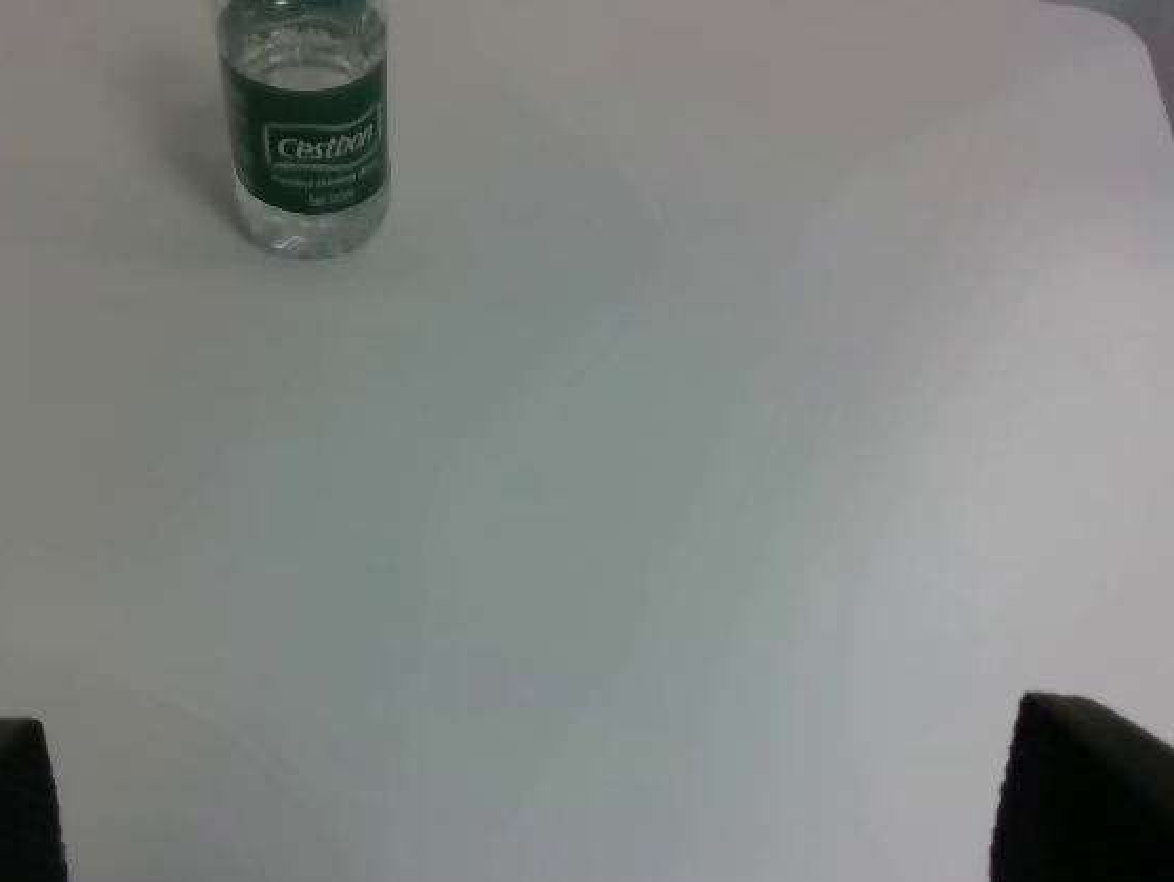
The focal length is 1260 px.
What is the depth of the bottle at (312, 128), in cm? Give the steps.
Physical size ≈ 5.1 cm
Edges: (229, 130), (385, 127)
Size in the image = sqrt((385 - 229)^2 + (130 - 127)^2) = 156 px
Distance from the camera = focal length * physical size / size in the image = 1260 * 5.1 / 156 = 41.2 cm
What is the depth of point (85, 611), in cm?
36.2
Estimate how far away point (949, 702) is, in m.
0.369
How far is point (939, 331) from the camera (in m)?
0.467
